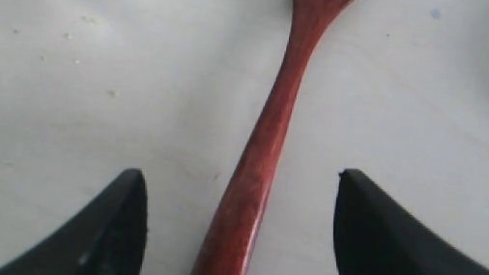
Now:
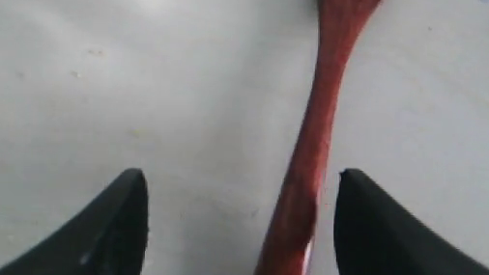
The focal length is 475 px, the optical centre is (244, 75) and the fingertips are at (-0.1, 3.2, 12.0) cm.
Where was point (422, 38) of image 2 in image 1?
[380, 41]
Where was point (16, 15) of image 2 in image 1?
out of view
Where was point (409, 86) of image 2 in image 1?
[364, 80]
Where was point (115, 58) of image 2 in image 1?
[105, 27]
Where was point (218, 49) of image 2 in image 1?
[201, 31]
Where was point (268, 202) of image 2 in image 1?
[227, 169]
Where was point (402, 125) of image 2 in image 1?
[355, 113]
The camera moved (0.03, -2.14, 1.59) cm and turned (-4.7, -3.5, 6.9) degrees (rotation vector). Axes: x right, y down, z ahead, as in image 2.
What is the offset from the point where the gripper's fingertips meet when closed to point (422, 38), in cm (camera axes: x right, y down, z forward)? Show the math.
Same point in image 1: (380, 41)
Lens distortion: small
With the camera's turn undone = (380, 41) rotated by (4.7, 3.5, -6.9) degrees = (406, -18)
Shift in y = -18 − 38 = -56 px
Pixels from centre = -18 − 75 = -93 px
Depth = (focal length × move down − pixels from centre × move ahead) ÷ shift = (475 × (-2.14) − (-93) × 1.59) ÷ (-56) = (-1016.5 − (-147.87)) ÷ (-56) = -868.63 ÷ (-56) = 15.5 cm
Right of the camera = (x − centre x) × depth ÷ focal length = (422 − 244) × 15.5 ÷ 475 = 5.8 cm
Down from the camera = (y − centre y) × depth ÷ focal length = (38 − 75) × 15.5 ÷ 475 = -1.2 cm
From the fingertips = (right, down, depth) − fingertips = (5.8, -1.2, 15.5) − (-0.1, 3.2, 12.0) = (5.9, -4.4, 3.5) cm
Would the fingertips close on that exact spot? no
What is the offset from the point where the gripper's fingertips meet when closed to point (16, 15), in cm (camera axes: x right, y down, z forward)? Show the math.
Same point in image 1: out of view, so can't triangulate
Depth ≈ 17.4 cm
Right of the camera = (x − centre x) × depth ÷ focal length = (16 − 244) × 17.4 ÷ 475 = -8.4 cm
Down from the camera = (y − centre y) × depth ÷ focal length = (15 − 75) × 17.4 ÷ 475 = -2.2 cm
From the fingertips = (right, down, depth) − fingertips = (-8.4, -2.2, 17.4) − (-0.1, 3.2, 12.0) = (-8.3, -5.4, 5.4) cm
Would the fingertips close on that exact spot? no
